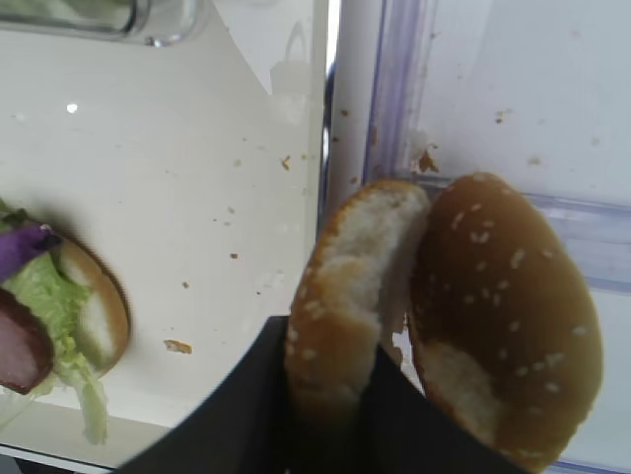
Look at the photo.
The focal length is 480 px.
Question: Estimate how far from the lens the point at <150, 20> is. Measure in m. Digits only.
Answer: 0.114

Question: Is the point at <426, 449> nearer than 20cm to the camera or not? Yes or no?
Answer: Yes.

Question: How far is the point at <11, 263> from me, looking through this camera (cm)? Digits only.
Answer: 18.9

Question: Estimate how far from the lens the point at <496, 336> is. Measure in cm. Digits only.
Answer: 10.2

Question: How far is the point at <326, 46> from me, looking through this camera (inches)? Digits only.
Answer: 6.2

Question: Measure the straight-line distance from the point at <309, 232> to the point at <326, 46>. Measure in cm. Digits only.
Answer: 7.1

